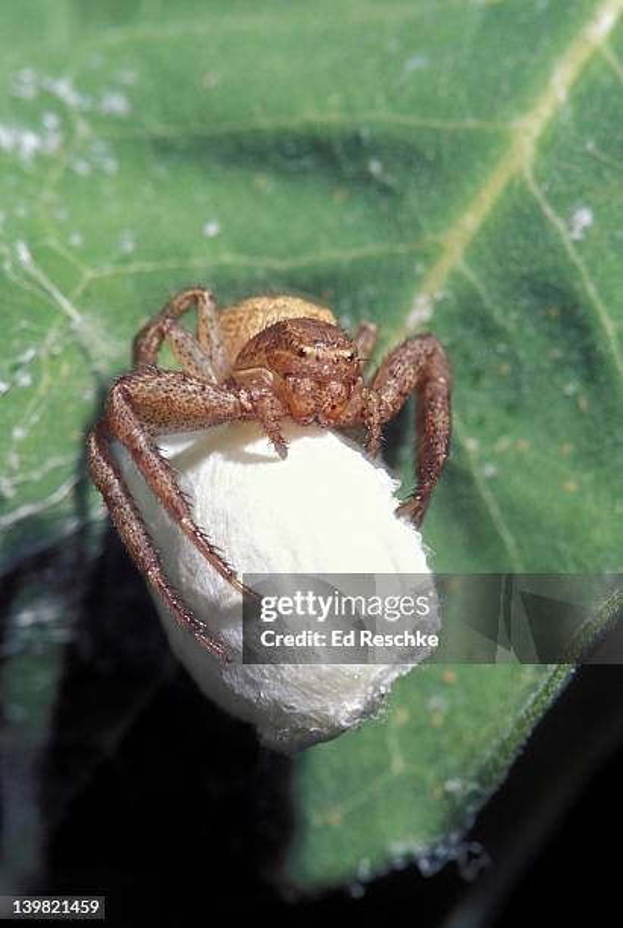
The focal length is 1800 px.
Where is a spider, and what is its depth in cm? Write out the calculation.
Position in the image: (264, 390)
Endpoints: (91, 463), (440, 344)
Size in pixels = √((440 - 91)² + (463 - 344)²) = 369 px
Real size ≈ 1.2 cm
Distance from the camera = focal length · real size / size in pixels = 1800 · 1.2 / 369 = 5.9 cm
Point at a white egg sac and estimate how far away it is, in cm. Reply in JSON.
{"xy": [279, 539], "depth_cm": 5.4}
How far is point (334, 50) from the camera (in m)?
0.068
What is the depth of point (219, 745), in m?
0.070
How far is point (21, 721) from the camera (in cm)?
7.0
